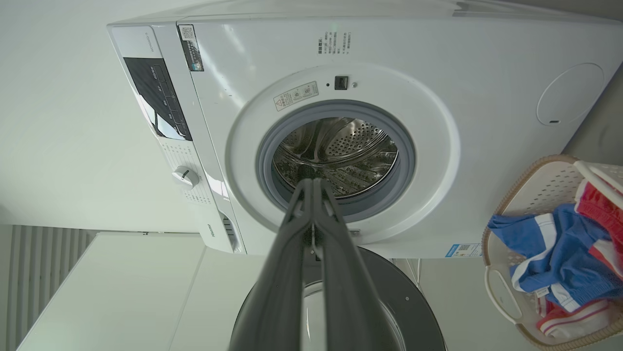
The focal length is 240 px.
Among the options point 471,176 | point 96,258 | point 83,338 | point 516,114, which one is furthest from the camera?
point 96,258

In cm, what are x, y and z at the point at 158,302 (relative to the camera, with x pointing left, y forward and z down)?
(87.1, 137.0, 74.0)

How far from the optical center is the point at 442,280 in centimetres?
99.9

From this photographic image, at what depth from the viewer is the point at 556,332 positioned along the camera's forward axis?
37.5 cm

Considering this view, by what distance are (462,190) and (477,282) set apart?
0.462 m

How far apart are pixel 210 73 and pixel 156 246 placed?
1831 mm

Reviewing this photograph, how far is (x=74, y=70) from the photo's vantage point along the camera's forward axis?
1017 mm

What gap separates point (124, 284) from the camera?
148.4 cm

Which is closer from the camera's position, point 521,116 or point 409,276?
point 521,116

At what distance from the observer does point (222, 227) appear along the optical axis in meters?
0.639

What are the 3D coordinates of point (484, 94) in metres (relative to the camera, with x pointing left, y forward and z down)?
(-0.287, 0.386, -0.131)

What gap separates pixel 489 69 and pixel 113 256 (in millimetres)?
2303

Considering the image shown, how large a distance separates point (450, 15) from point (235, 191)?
495 millimetres

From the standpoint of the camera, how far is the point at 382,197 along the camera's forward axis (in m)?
0.582

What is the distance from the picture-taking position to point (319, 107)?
1.398 feet

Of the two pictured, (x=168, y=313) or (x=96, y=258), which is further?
(x=96, y=258)

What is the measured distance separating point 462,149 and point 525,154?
0.134 meters

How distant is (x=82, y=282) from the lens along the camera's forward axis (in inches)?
59.39

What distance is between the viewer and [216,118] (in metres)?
0.424

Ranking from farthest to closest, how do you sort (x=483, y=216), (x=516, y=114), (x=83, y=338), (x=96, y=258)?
(x=96, y=258), (x=83, y=338), (x=483, y=216), (x=516, y=114)

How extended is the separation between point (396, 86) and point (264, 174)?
30.7 centimetres

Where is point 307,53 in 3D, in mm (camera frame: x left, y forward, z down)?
(3, 351, -177)
